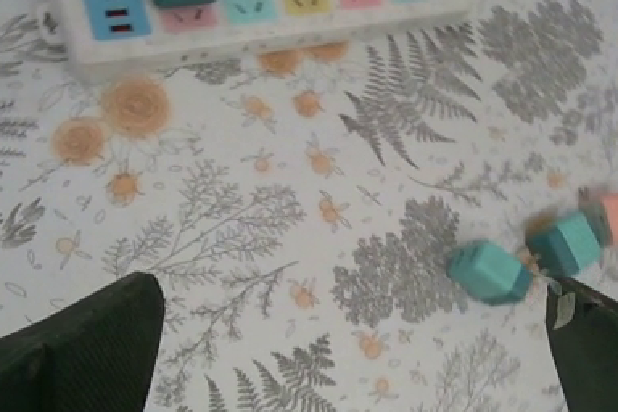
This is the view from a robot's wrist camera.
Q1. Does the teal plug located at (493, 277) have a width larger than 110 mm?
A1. nope

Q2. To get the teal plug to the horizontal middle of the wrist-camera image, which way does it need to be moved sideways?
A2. left

